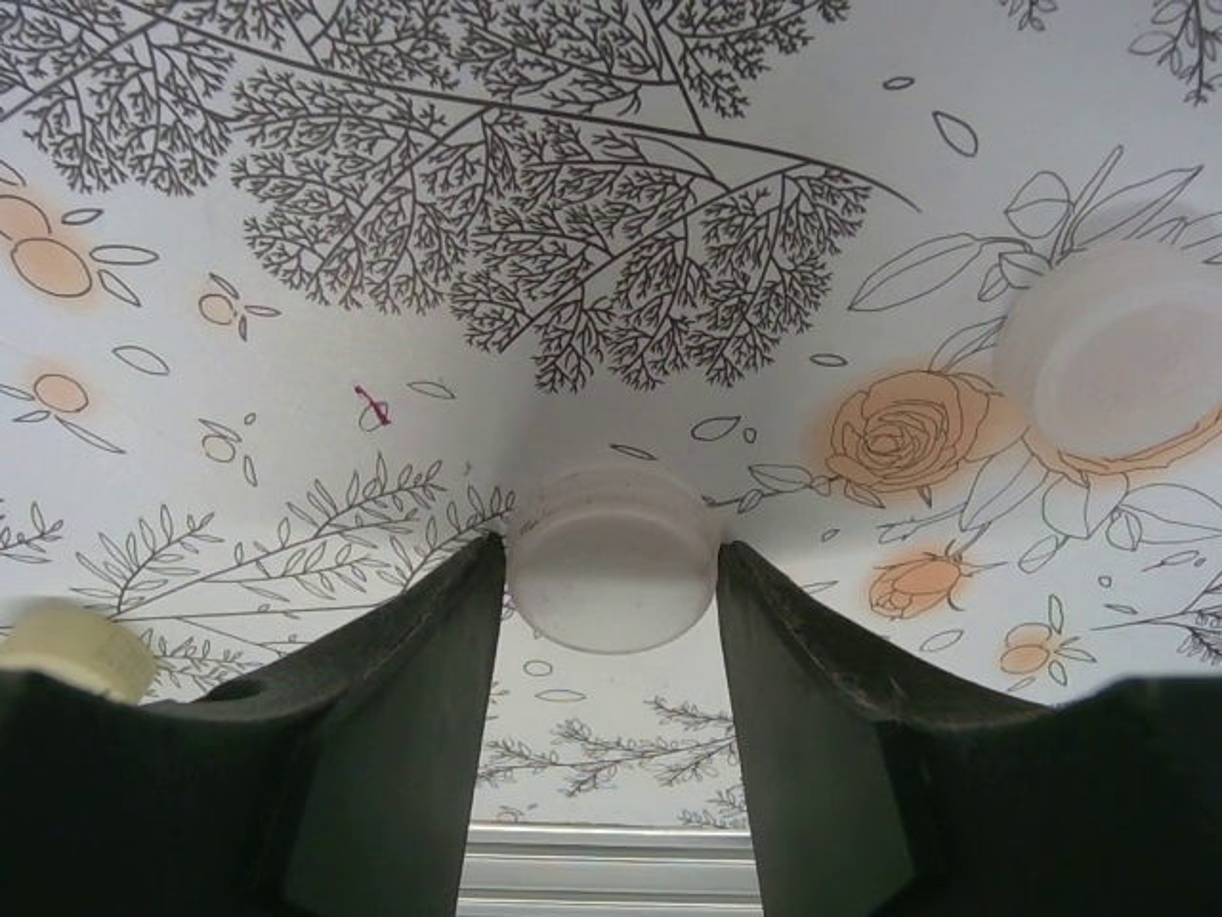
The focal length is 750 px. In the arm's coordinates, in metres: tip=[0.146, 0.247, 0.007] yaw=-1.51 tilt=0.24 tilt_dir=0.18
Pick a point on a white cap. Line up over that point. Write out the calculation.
White cap: at (611, 562)
Spot straight below the gripper: (605, 552)
Gap right in the picture ≈ 0.002 m
Gap up in the picture ≈ 0.008 m
Picture right, in the arm's axes = (cos(yaw), sin(yaw)) = (cos(-1.51), sin(-1.51)) = (0.061, -0.998)
Picture up, in the arm's axes = (-sin(yaw), cos(yaw)) = (0.998, 0.061)
Move = gap right * picture right + gap up * picture up = 0.002 * (0.061, -0.998) + 0.008 * (0.998, 0.061) = (0.008, -0.002) m
Goal = tip + move = (0.146, 0.247) + (0.008, -0.002) = (0.154, 0.245) m
Distance to move = sqrt(0.008^2 + (-0.002)^2) = 0.008 m
Lined up before the move (within 0.02 m)? 0.008 < 0.02, so yes
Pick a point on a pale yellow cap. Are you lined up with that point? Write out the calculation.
Pale yellow cap: at (65, 650)
Spot straight below the gripper: (605, 552)
Gap right in the picture ≈ -0.114 m
Gap up in the picture ≈ -0.022 m
Picture right, in the arm's axes = (cos(yaw), sin(yaw)) = (cos(-1.51), sin(-1.51)) = (0.061, -0.998)
Picture up, in the arm's axes = (-sin(yaw), cos(yaw)) = (0.998, 0.061)
Move = gap right * picture right + gap up * picture up = -0.114 * (0.061, -0.998) + (-0.022) * (0.998, 0.061) = (-0.029, 0.112) m
Goal = tip + move = (0.146, 0.247) + (-0.029, 0.112) = (0.117, 0.359) m
Distance to move = sqrt((-0.029)^2 + 0.112^2) = 0.116 m
Lined up (within 0.02 m)? 0.116 >= 0.02, so no
